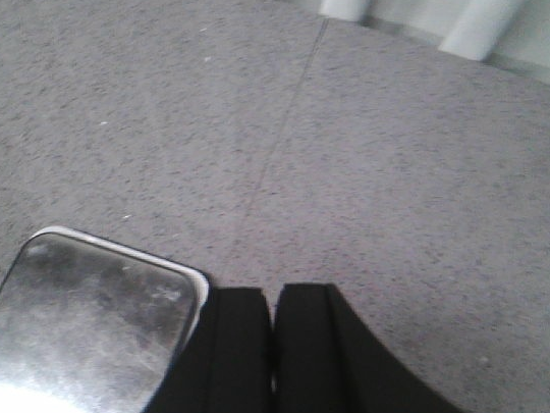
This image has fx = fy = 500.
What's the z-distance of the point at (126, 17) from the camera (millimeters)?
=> 493
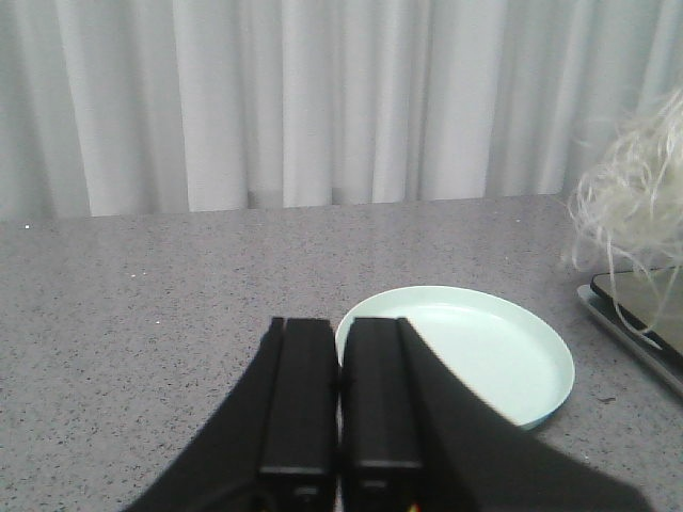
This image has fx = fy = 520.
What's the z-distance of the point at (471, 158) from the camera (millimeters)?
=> 781
